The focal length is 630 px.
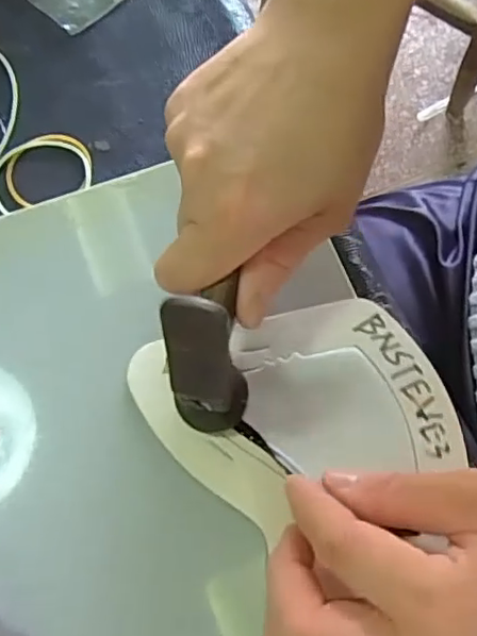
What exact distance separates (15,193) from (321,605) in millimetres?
241

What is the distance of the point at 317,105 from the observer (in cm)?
21.5

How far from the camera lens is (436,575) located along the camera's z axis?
0.196m

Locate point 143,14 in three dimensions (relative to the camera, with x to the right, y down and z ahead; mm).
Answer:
(-56, -180, 361)

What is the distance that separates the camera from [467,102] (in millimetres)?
1174

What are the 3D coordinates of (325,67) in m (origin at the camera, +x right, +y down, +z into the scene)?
(0.030, -0.088, 0.214)

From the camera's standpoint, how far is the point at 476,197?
42.4 cm

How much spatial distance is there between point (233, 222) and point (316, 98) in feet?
0.171

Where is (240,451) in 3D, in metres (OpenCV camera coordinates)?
(0.001, 0.053, 0.265)

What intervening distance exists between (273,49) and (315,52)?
0.053ft

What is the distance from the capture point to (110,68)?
0.352m

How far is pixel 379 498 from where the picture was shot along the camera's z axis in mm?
237

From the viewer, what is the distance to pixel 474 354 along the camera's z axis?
1.219 ft

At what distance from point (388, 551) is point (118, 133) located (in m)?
0.244

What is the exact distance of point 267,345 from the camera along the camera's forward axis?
276 mm

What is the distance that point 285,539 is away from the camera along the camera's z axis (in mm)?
240
